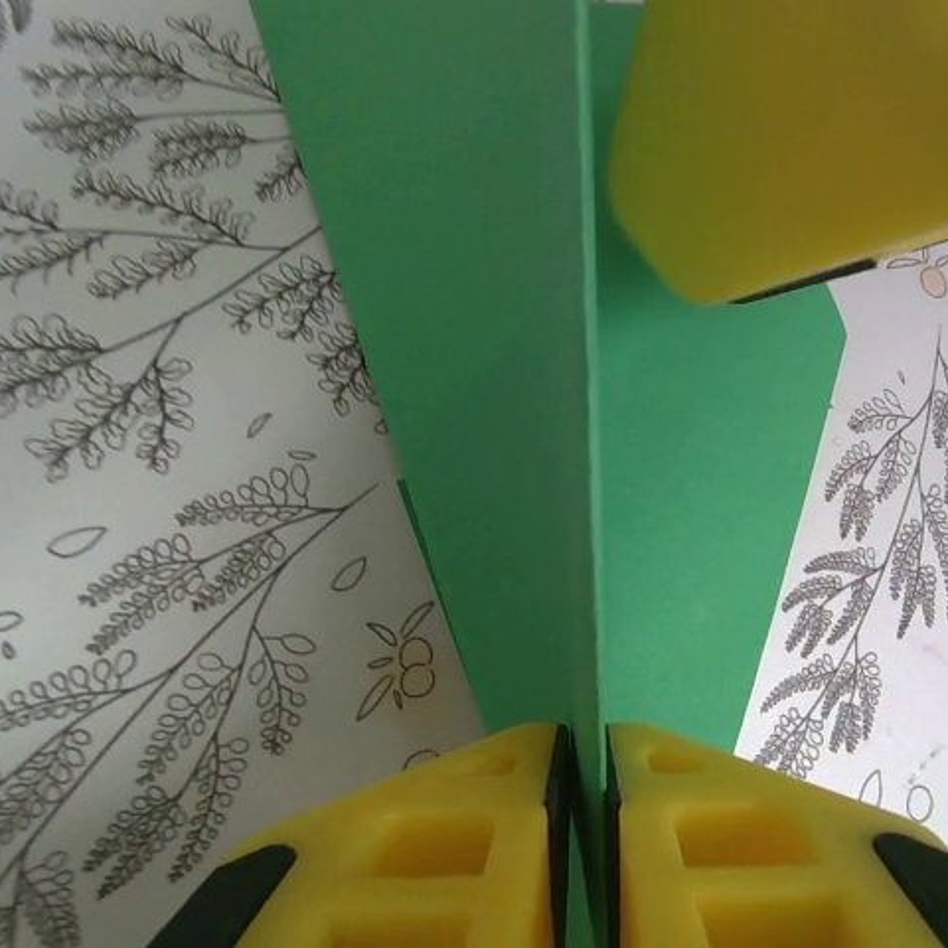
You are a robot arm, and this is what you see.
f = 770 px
Operator: The sheet at <465, 297> is on the left or the right of the end effector? Tell me briefly.
Robot: From the hand's current position, the sheet at <465, 297> is to the left.
Operator: Give me the range from the camera to the sheet at <465, 297>. Report lengths in cm. Tell me briefly.
Robot: Relative to the camera, the sheet at <465, 297> sits at a depth of 13.2 cm.
